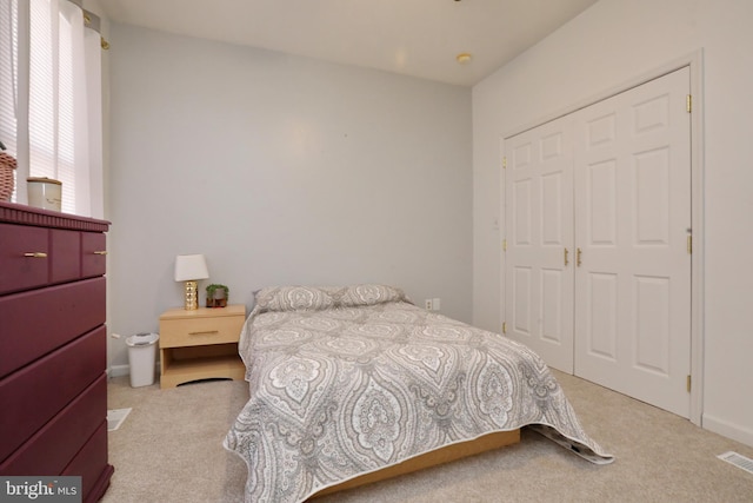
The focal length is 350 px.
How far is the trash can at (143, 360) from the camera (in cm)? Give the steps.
Endpoints: (140, 333), (146, 386)
True size ≈ 39.0 cm
Apparent size = √((146 - 140)² + (386 - 333)²) = 53 px
Depth = focal length · true size / apparent size = 350 · 39.0 / 53 = 257.5 cm
